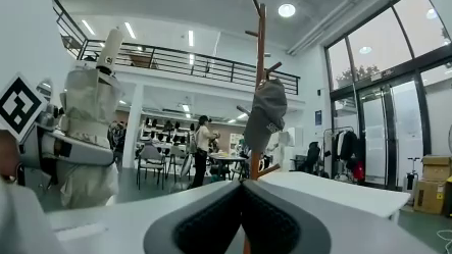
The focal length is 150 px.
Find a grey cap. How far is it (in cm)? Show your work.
Position in the image: (265, 120)
Edge pixels: (257, 152), (278, 80)
Span in pixels = sqrt((278 - 257)**2 + (152 - 80)**2) = 75 px
True span ~ 27.3 cm
Distance = focal length * true span / span in pixels = 150 * 27.3 / 75 = 54.6 cm
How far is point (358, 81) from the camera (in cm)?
353.8
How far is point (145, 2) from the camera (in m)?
3.715
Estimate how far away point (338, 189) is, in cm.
93.5
